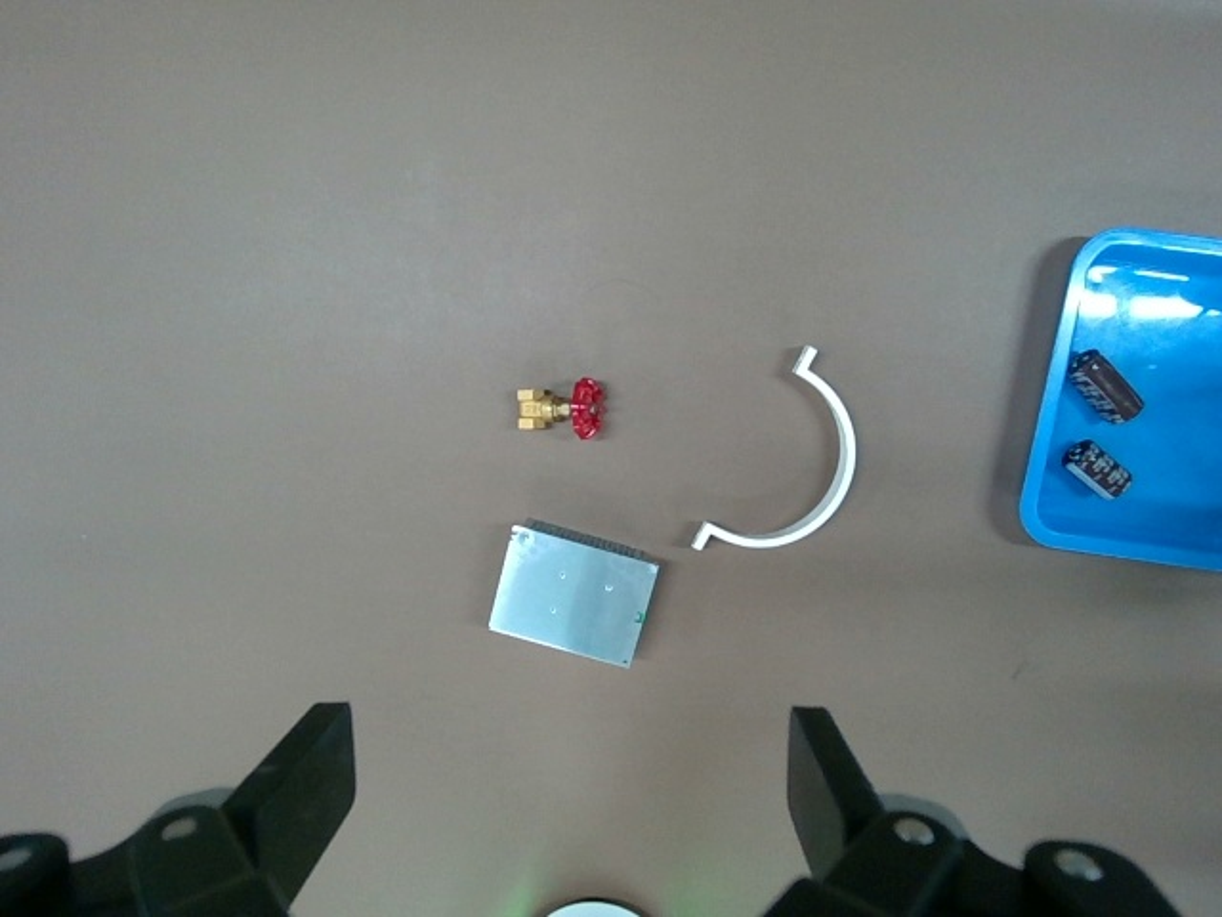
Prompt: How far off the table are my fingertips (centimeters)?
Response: 49.9 cm

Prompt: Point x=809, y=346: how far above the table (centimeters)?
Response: 0.0 cm

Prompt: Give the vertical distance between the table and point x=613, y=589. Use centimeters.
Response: 3.3 cm

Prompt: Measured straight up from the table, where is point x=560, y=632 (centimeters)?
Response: 3.2 cm

